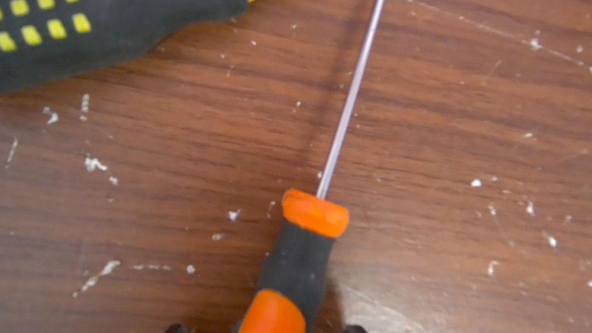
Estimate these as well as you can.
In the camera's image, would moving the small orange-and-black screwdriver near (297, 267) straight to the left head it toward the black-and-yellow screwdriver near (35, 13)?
yes
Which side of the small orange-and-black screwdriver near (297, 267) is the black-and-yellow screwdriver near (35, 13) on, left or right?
left
